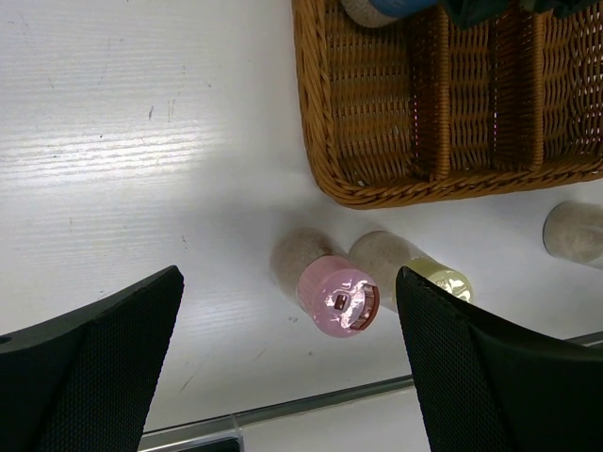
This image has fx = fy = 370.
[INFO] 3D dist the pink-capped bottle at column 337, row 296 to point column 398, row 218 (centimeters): 14.6
